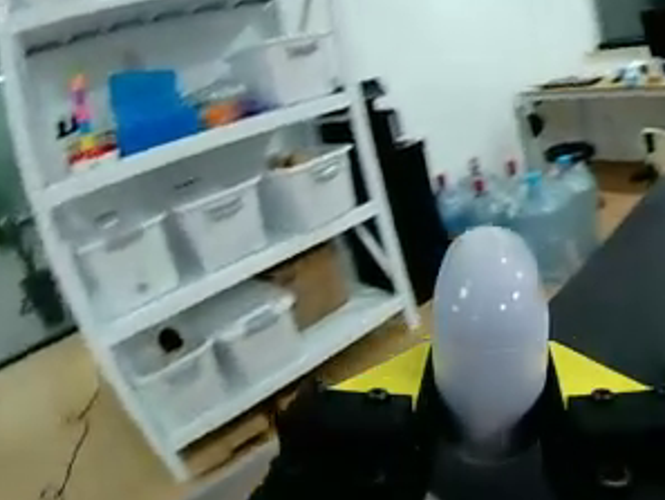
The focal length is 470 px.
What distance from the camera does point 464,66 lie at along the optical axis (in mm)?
2439

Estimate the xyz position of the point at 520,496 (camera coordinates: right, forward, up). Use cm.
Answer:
(12.2, 30.1, -19.1)

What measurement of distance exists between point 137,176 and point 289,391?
0.989 metres

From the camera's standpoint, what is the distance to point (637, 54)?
8.250 feet

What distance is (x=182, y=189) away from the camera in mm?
1859

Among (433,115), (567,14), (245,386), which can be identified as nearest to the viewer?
(245,386)

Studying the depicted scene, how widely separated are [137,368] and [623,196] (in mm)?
2539

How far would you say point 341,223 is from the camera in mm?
1696

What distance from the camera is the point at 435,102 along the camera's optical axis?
7.767 ft

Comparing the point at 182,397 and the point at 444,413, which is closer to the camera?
the point at 444,413

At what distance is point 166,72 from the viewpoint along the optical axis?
138.3cm

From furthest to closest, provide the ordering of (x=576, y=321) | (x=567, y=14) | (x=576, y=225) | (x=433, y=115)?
(x=567, y=14) → (x=433, y=115) → (x=576, y=225) → (x=576, y=321)

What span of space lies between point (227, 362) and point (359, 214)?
0.731 m

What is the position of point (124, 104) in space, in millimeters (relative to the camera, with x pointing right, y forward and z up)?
(-647, 1269, 383)

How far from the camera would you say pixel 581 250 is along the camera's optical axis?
1882 mm

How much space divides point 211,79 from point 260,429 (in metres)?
1.325

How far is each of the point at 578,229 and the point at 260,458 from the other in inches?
75.28

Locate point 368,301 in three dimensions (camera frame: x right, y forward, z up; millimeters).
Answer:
(144, 1971, -214)

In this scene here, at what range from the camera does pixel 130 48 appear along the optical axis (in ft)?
5.327

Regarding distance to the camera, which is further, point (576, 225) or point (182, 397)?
point (576, 225)

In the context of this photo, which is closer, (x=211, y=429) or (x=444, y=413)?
(x=444, y=413)

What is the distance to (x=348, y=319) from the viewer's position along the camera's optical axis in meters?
1.889

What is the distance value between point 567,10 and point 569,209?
196.4cm
